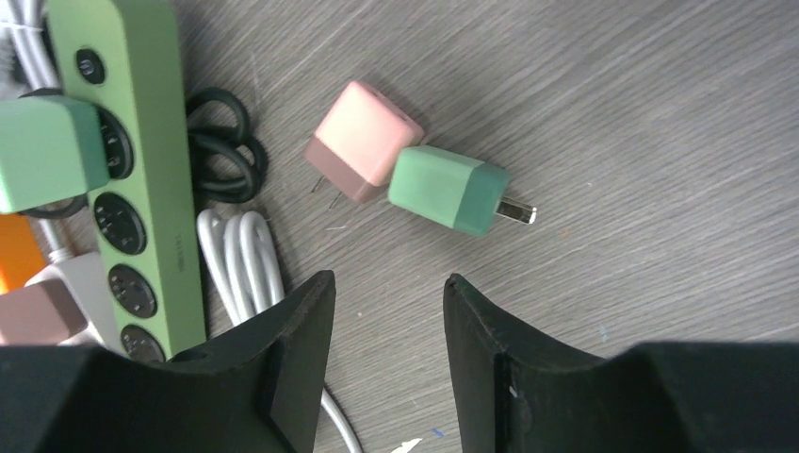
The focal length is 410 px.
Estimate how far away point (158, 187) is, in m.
0.207
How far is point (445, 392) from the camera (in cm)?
23.7
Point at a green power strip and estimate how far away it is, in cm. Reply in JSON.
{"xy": [122, 142], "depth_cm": 19.0}
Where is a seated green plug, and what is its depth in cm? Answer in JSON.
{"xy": [47, 151], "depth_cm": 17.0}
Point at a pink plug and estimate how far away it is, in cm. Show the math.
Position in the image: (363, 142)
Edge pixels: (330, 181), (392, 103)
Apparent size = sqrt((392 - 330)^2 + (181 - 103)^2) = 100 px
Actual size ≈ 4.6 cm
Distance = focal length * actual size / apparent size = 410 * 4.6 / 100 = 18.9 cm
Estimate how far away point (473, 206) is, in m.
0.165
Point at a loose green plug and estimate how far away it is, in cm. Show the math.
Position in the image: (447, 190)
Edge pixels: (454, 228), (475, 159)
Apparent size = sqrt((475 - 454)^2 + (228 - 159)^2) = 72 px
Actual size ≈ 3.0 cm
Distance = focal length * actual size / apparent size = 410 * 3.0 / 72 = 17.1 cm
